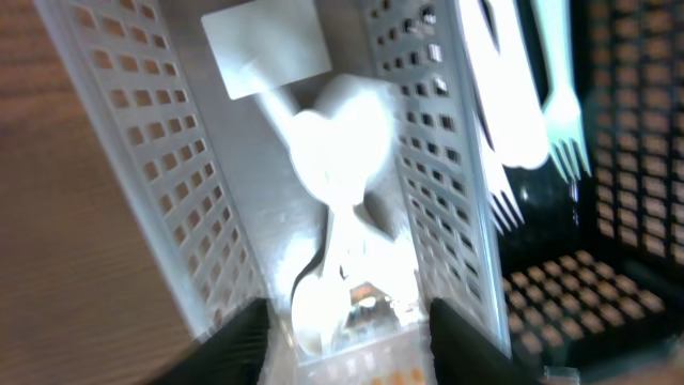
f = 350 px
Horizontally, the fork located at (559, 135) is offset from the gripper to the right.
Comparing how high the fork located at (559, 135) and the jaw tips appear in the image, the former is higher.
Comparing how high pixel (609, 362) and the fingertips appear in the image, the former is lower.
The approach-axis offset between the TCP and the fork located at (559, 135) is 6 inches.
